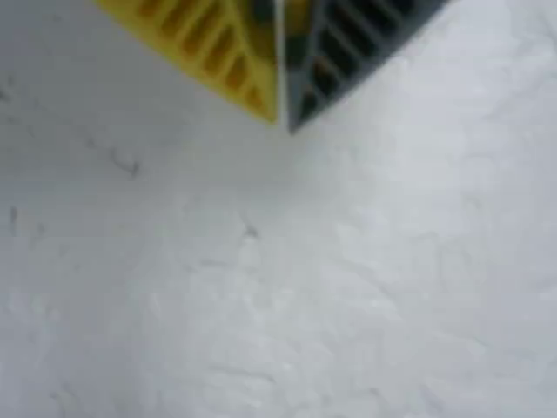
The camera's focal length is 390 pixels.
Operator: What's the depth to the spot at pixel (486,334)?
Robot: 14.6 cm.
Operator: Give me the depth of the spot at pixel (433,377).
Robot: 14.5 cm.
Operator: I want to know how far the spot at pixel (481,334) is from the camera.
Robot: 14.7 cm.
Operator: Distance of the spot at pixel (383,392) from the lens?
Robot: 14.5 cm.
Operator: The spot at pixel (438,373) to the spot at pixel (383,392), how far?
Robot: 2.1 cm.
